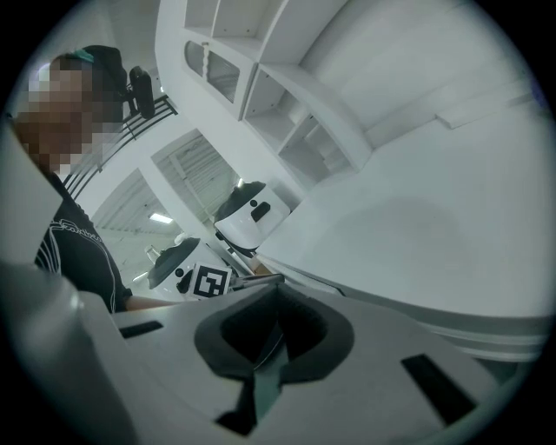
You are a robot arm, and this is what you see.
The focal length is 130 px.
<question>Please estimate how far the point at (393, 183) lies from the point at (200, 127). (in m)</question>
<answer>Straight line: 2.112 m.</answer>
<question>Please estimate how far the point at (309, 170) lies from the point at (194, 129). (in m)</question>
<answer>Straight line: 1.951 m.</answer>
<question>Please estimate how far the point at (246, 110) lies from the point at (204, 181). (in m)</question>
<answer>Straight line: 3.433 m.</answer>
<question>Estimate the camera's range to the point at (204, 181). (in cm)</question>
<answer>Approximately 328.4 cm.</answer>
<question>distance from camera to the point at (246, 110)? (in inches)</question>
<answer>Approximately 18.7 in.</answer>
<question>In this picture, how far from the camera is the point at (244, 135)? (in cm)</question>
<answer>Looks like 99.4 cm.</answer>
